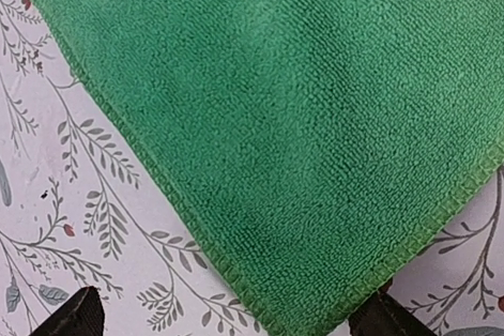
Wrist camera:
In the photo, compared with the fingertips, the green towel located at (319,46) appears higher.
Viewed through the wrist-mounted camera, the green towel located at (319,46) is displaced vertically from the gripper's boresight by 6.5cm up.
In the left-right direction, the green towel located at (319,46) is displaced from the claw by 2.4cm right.
